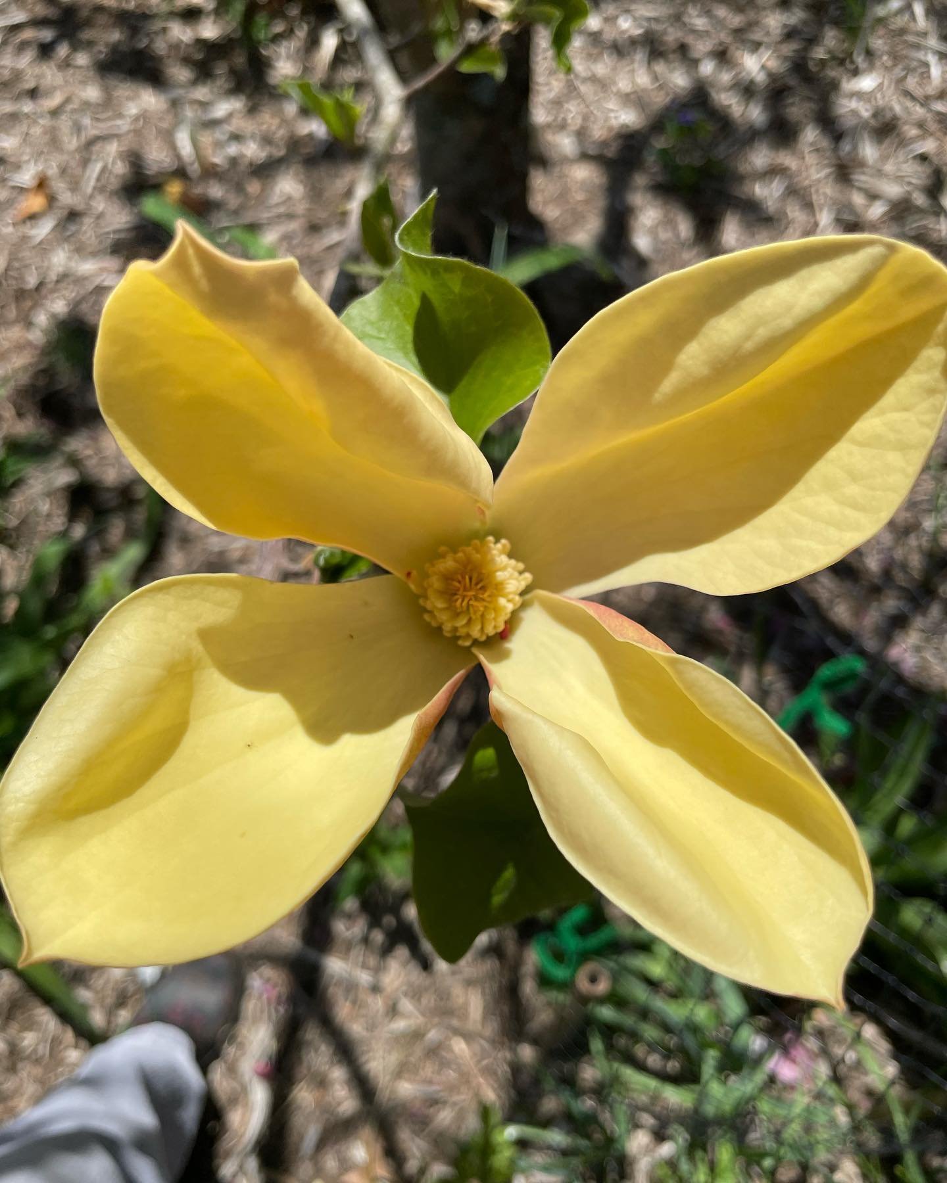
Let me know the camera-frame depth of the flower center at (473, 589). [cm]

19.6 centimeters

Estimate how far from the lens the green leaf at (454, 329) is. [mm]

195 millimeters

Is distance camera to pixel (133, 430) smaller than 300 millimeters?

yep

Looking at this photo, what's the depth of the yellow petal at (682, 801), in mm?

168 millimeters

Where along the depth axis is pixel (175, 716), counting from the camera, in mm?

172 millimeters

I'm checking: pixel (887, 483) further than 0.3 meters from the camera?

nope

